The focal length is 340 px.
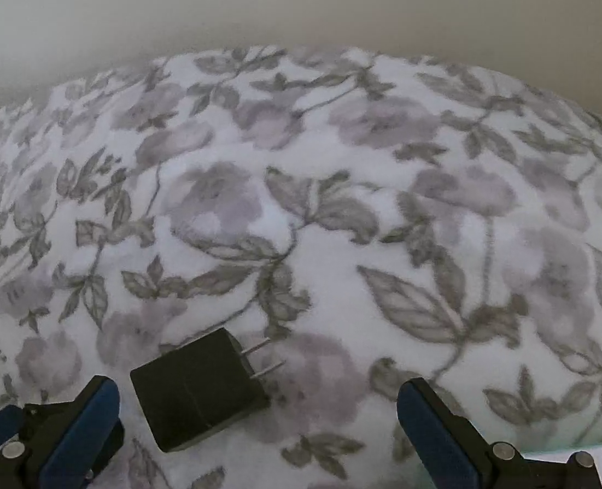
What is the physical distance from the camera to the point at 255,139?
0.226 m

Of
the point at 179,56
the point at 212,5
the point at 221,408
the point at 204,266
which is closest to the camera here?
the point at 221,408

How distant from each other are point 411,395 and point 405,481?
0.216 ft

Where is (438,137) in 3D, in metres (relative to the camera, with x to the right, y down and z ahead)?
(0.095, -0.074, 0.210)

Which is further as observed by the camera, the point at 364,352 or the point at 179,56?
the point at 179,56

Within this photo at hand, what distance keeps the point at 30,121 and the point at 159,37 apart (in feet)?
0.696

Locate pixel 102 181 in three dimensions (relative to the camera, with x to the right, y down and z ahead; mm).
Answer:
(-156, -55, 232)

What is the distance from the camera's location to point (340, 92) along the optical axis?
0.791 feet

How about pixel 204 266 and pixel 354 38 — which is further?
pixel 354 38

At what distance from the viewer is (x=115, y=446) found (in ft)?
0.378

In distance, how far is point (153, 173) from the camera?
222mm

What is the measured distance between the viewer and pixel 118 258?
19.2cm

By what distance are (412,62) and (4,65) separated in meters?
0.610

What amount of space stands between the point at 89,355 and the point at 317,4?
35.3 centimetres

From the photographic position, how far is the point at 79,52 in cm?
33.4

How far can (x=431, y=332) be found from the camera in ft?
0.500

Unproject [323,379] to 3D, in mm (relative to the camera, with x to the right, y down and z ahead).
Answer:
(12, 63, 148)

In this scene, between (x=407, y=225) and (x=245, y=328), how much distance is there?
3.91 inches

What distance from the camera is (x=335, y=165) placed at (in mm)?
206

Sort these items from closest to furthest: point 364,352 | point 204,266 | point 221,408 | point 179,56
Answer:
point 221,408, point 364,352, point 204,266, point 179,56

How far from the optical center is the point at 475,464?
5.9cm

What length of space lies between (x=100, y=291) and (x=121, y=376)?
0.059 metres

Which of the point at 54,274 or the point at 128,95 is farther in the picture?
the point at 128,95
